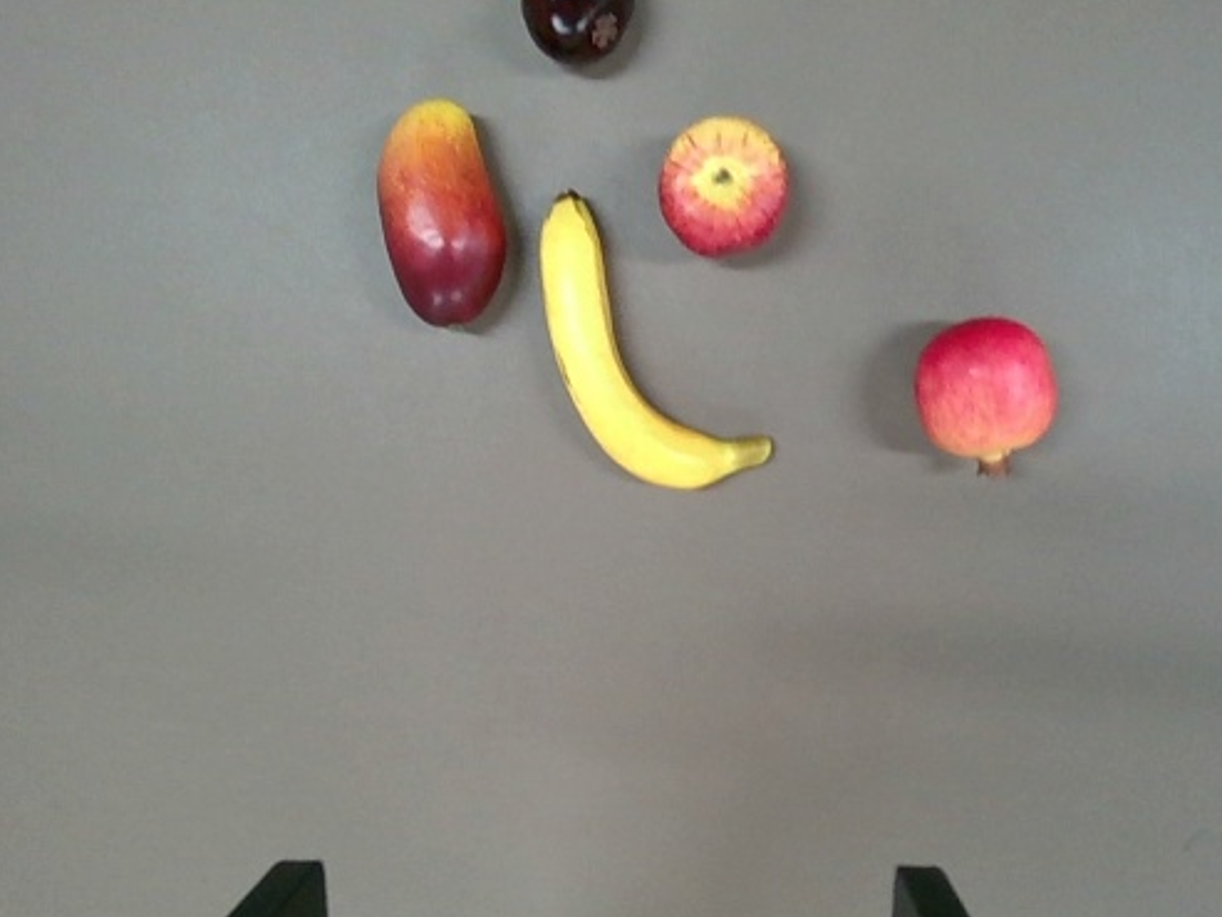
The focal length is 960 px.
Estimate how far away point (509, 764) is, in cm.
65.0
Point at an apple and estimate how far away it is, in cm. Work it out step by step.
Location: (725, 172)
Opposite edges: (723, 117), (723, 254)
Size in pixels = 254 - 117 = 137 px
True size ≈ 6.8 cm
Depth = focal length × true size / size in pixels = 960 × 6.8 / 137 = 47.6 cm
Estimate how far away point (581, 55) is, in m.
0.516
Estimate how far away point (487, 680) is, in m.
0.638
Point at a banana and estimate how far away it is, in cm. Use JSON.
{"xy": [658, 449], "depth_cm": 56.2}
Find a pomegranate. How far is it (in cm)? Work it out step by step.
Location: (985, 375)
Opposite edges: (934, 443), (1036, 335)
Size in pixels = √((1036 - 934)² + (443 - 335)²) = 149 px
True size ≈ 7.7 cm
Depth = focal length × true size / size in pixels = 960 × 7.7 / 149 = 49.6 cm
